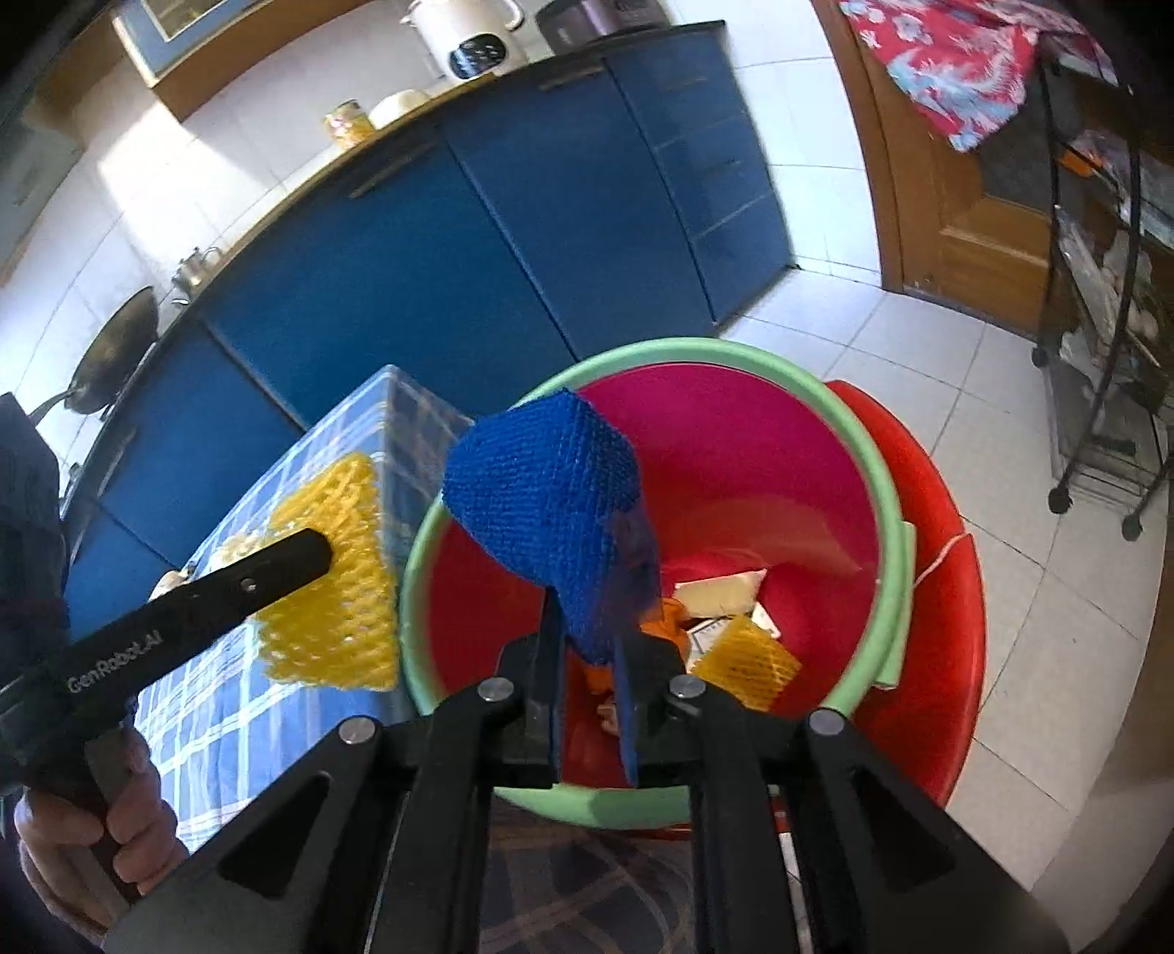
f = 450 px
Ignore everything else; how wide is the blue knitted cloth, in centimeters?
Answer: 4.4 cm.
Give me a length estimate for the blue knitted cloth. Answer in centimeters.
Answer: 7.1 cm.
